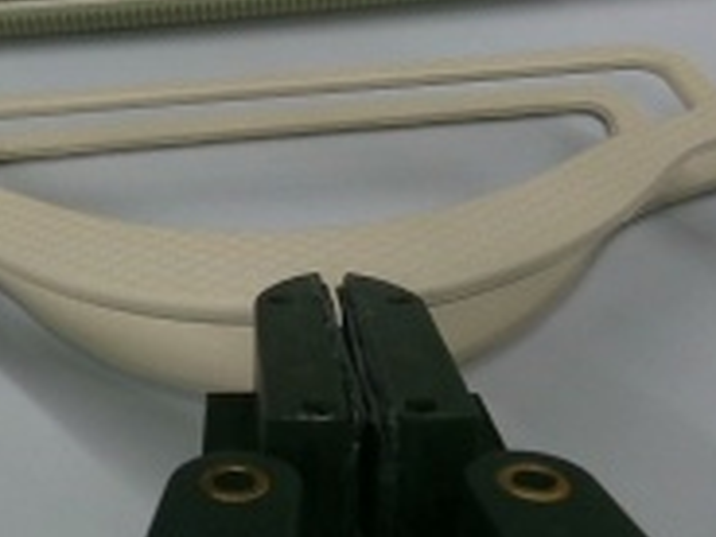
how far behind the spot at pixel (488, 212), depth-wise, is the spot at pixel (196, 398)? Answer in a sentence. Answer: The difference in camera distance, the spot at pixel (196, 398) minus the spot at pixel (488, 212), is 2.6 centimetres.
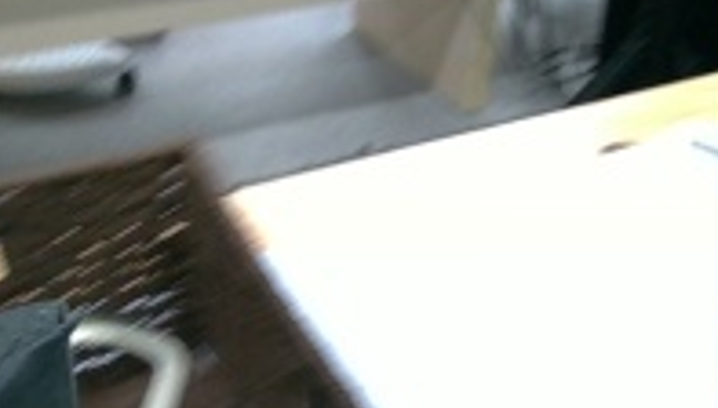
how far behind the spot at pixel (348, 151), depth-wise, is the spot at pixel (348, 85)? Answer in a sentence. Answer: The difference in camera distance, the spot at pixel (348, 85) minus the spot at pixel (348, 151), is 26.5 centimetres.
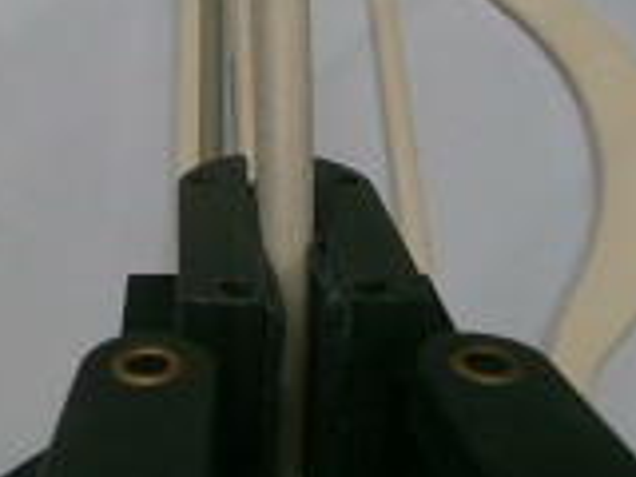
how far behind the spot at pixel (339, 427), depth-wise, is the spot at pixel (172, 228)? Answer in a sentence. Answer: The difference in camera distance, the spot at pixel (172, 228) minus the spot at pixel (339, 427), is 13.9 centimetres.
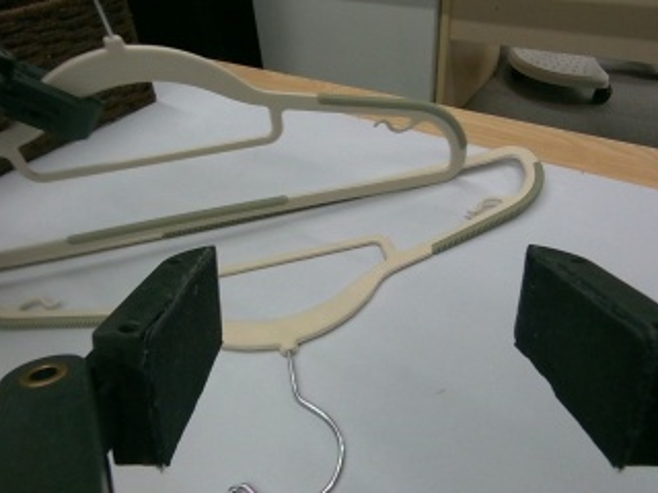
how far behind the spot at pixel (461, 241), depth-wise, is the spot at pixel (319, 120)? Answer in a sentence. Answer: The difference in camera distance, the spot at pixel (319, 120) minus the spot at pixel (461, 241), is 14.5 centimetres.
